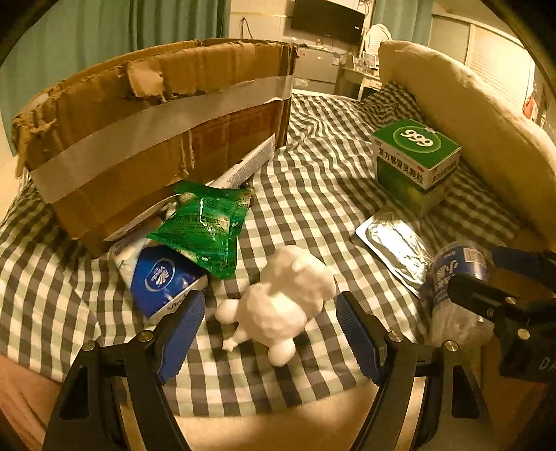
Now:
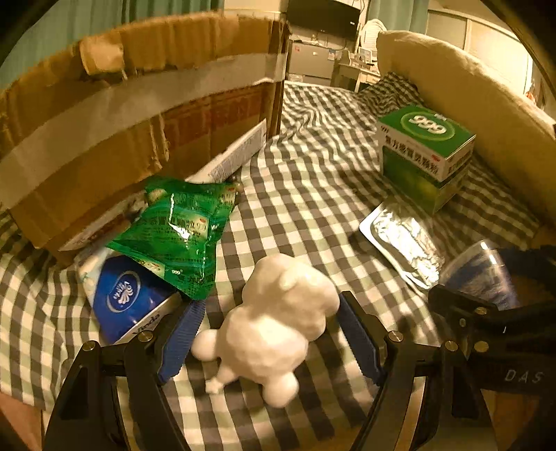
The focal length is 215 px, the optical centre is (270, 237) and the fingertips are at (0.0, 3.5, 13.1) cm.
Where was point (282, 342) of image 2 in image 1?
[288, 312]
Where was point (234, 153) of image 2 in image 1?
[248, 163]
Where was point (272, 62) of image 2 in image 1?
[281, 83]
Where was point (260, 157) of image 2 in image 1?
[269, 166]
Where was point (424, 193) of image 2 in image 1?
[412, 199]
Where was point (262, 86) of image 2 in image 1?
[273, 104]
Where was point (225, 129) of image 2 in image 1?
[241, 142]
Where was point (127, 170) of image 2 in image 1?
[160, 176]
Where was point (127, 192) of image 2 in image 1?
[158, 194]
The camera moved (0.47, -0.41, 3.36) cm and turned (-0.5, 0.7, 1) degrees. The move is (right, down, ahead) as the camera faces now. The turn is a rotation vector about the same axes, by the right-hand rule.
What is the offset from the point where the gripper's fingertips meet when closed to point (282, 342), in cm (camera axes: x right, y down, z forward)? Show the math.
In image 1: (288, 312)
Lens distortion: too large to triangulate
Estimated depth ≈ 8.2 cm
Right of the camera ≈ 0.5 cm
Down from the camera ≈ 4.4 cm
From the fingertips = (right, down, depth) − fingertips = (0.5, 4.4, 8.2) − (0.0, 3.5, 13.1) = (0.5, 0.9, -4.9) cm
Between the fingers? maybe
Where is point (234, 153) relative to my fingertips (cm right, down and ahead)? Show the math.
In image 1: (248, 163)
Lens distortion: too large to triangulate
Estimated depth ≈ 16.3 cm
Right of the camera ≈ -2.9 cm
Down from the camera ≈ -6.8 cm
From the fingertips = (right, down, depth) − fingertips = (-2.9, -6.8, 16.3) − (0.0, 3.5, 13.1) = (-2.9, -10.3, 3.2) cm
Between the fingers? no
